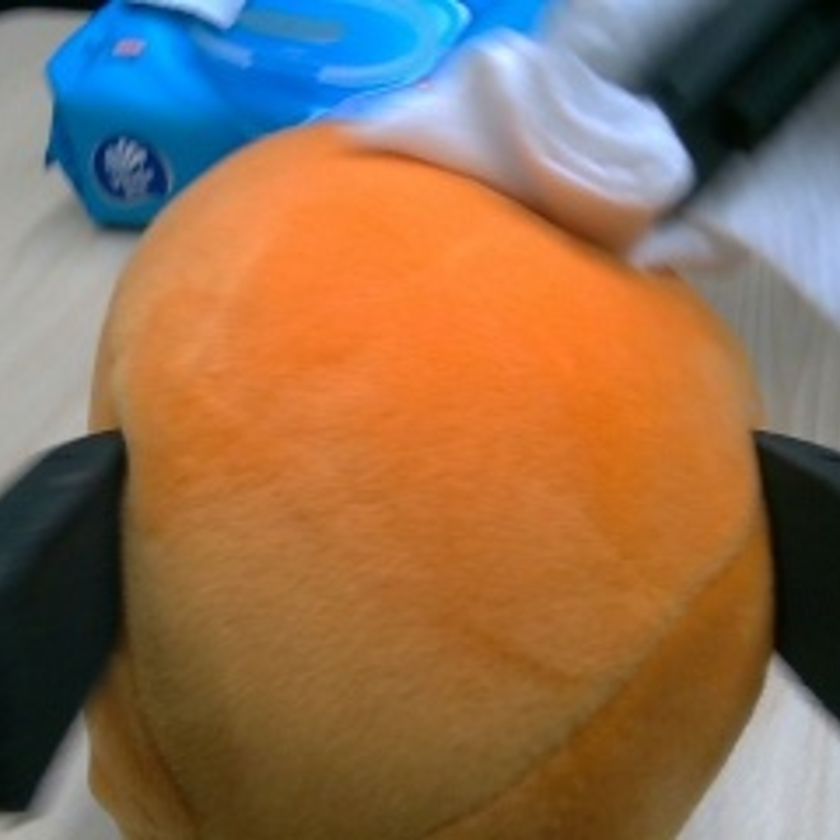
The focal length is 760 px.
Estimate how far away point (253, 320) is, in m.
0.080
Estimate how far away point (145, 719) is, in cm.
7.7
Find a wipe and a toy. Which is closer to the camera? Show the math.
Wipe: pixel (537, 134), depth ≈ 9.6 cm
Toy: pixel (414, 526), depth ≈ 7.2 cm
Comparison: 7.2 < 9.6
Closer: toy
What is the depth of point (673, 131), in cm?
9.7
